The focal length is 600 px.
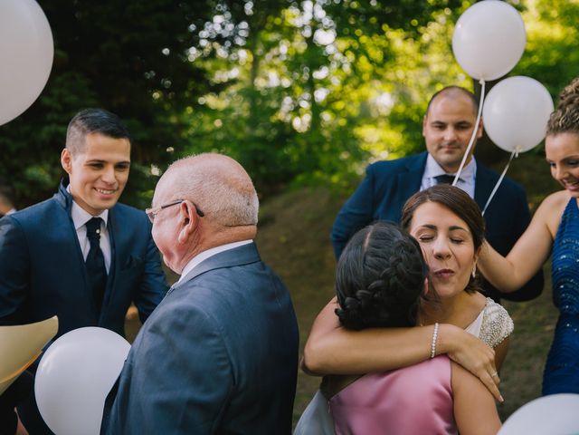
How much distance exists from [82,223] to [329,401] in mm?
1666

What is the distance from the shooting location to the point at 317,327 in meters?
2.16

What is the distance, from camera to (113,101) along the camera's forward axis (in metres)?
7.09

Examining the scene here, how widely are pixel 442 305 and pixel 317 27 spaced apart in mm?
6928

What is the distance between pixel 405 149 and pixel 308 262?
8.68ft

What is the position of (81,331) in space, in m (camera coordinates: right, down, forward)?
(-0.84, 0.46, 2.45)

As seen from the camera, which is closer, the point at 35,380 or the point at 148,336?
the point at 148,336

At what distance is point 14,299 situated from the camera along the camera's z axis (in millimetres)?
2764

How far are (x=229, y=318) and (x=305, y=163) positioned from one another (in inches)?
282

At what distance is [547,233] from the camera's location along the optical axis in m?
3.16

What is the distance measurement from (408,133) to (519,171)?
7.36 ft

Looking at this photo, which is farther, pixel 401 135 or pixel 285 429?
pixel 401 135

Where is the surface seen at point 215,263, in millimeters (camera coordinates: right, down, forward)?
(-243, 150, 1986)

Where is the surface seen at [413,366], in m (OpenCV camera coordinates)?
(0.40, 0.47, 1.92)

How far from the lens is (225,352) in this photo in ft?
5.79

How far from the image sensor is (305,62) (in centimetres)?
805

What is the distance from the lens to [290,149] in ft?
29.7

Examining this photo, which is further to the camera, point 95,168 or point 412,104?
point 412,104

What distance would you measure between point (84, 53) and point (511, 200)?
530 cm

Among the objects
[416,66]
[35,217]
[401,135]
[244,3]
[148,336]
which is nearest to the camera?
[148,336]

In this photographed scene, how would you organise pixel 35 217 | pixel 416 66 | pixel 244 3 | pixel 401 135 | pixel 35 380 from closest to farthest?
1. pixel 35 380
2. pixel 35 217
3. pixel 244 3
4. pixel 401 135
5. pixel 416 66

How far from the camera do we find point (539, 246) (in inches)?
124

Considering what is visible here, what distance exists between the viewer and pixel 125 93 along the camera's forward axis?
710cm
